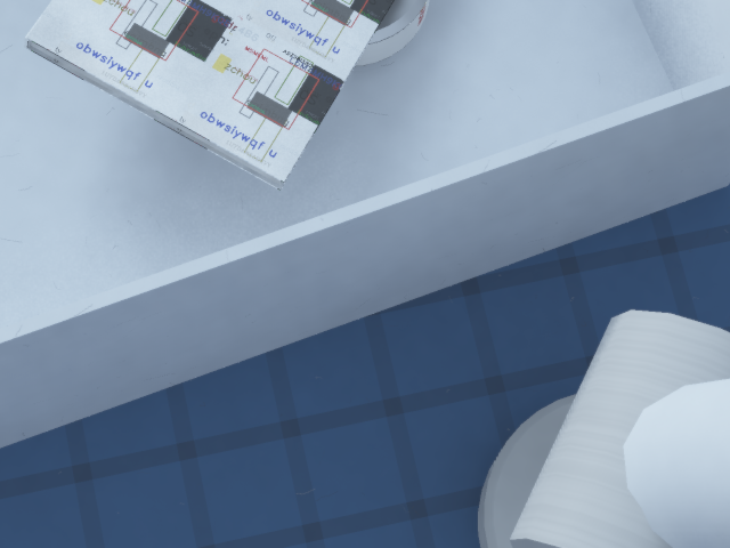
how about pixel (550, 385), is it farther than 2000 millimeters from the camera
=> Nope.
how about pixel (121, 323), is it farther than 1600 millimeters from the camera
=> Nope.
how about pixel (199, 412), is it farther than 400 millimeters from the camera
=> Yep.
